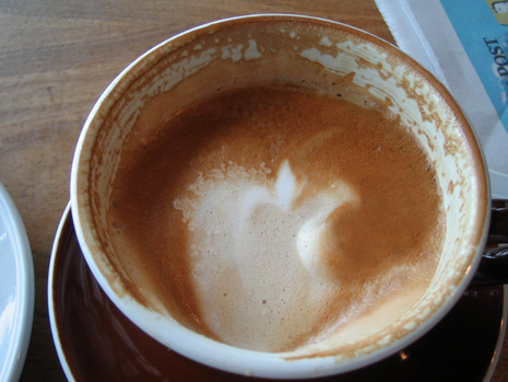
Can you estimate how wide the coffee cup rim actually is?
8.9 centimeters.
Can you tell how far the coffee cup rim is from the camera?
16.2 centimeters.
